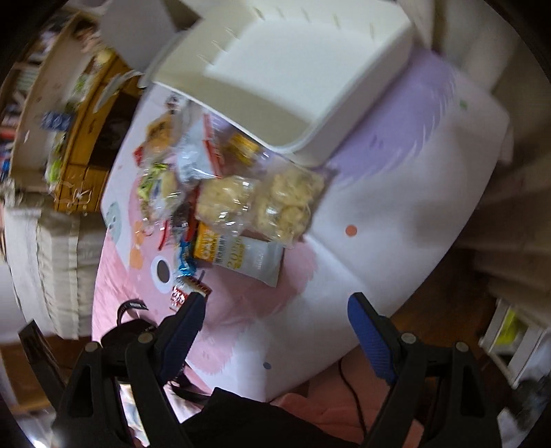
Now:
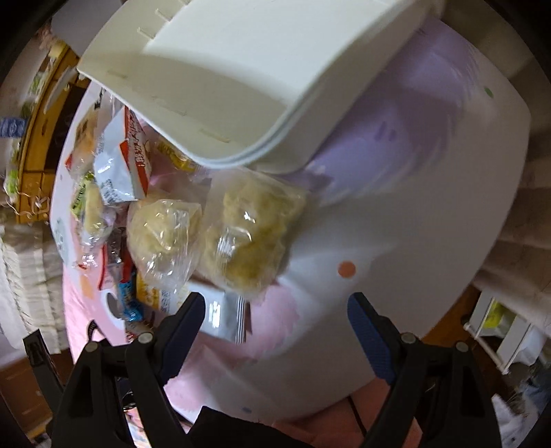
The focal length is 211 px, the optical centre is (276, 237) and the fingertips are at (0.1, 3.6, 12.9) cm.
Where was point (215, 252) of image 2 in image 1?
[265, 213]
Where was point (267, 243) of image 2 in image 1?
[299, 206]
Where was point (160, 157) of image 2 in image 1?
[229, 154]
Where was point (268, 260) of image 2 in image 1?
[299, 221]
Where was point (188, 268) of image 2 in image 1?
[245, 226]
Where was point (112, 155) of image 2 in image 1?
[197, 147]
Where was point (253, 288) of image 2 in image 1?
[288, 240]
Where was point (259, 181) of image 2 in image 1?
[296, 168]
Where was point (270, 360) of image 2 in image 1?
[294, 307]
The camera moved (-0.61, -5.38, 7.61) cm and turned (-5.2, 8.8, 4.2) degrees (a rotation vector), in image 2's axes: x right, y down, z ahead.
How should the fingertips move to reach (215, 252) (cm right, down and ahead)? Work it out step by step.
Match in image 1: (265, 213)
Lens distortion: small
Without the rotation = (265, 213) rotated by (5.2, -8.8, -4.2) degrees = (229, 195)
Disparity in y = 195 − 252 = -57 px
Pixels from centre = 195 − 237 = -42 px
Depth = (focal length × move down − pixels from centre × move ahead) / disparity = (211 × (-5.38) − (-42) × 7.61) / (-57) = (-1135.18 − (-319.62)) / (-57) = -815.56 / (-57) = 14.3 cm
Right of the camera = (x − centre x) × depth / focal length = (215 − 276) × 14.3 / 211 = -4.1 cm
Down from the camera = (y − centre y) × depth / focal length = (252 − 237) × 14.3 / 211 = 1.0 cm
From the fingertips = (right, down, depth) − fingertips = (-4.1, 1.0, 14.3) − (0.1, 3.6, 12.9) = (-4.2, -2.6, 1.4) cm
Is that point where the fingertips would close? no
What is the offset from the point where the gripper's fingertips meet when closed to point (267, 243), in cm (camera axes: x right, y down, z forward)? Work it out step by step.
Match in image 1: (299, 206)
Lens distortion: small
Without the rotation = (299, 206) rotated by (5.2, -8.8, -4.2) degrees = (264, 186)
Disparity in y = 186 − 243 = -57 px
Pixels from centre = 186 − 237 = -51 px
Depth = (focal length × move down − pixels from centre × move ahead) / disparity = (211 × (-5.38) − (-51) × 7.61) / (-57) = (-1135.18 − (-388.11)) / (-57) = -747.07 / (-57) = 13.1 cm
Right of the camera = (x − centre x) × depth / focal length = (267 − 276) × 13.1 / 211 = -0.6 cm
Down from the camera = (y − centre y) × depth / focal length = (243 − 237) × 13.1 / 211 = 0.4 cm
From the fingertips = (right, down, depth) − fingertips = (-0.6, 0.4, 13.1) − (0.1, 3.6, 12.9) = (-0.7, -3.2, 0.2) cm
Is that point where the fingertips would close? no
